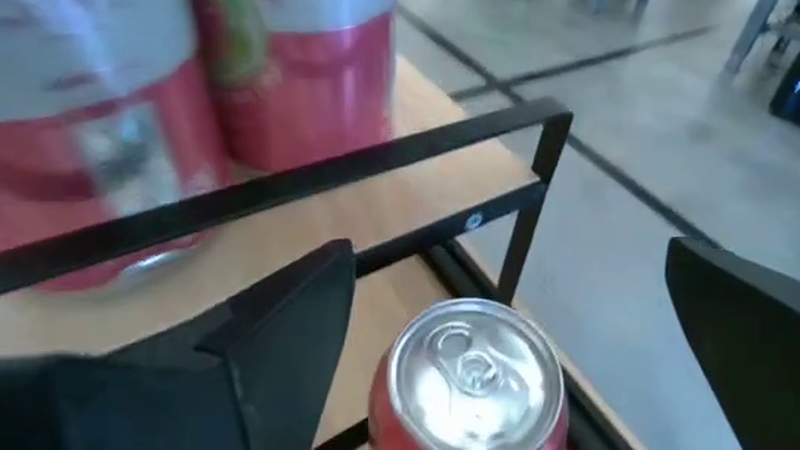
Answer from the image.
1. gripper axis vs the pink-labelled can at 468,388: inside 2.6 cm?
no
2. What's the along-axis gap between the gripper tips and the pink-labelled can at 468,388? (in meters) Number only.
0.013
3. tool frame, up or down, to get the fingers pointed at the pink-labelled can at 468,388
down
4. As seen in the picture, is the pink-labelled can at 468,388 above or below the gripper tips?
below
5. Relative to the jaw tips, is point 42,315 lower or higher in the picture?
lower
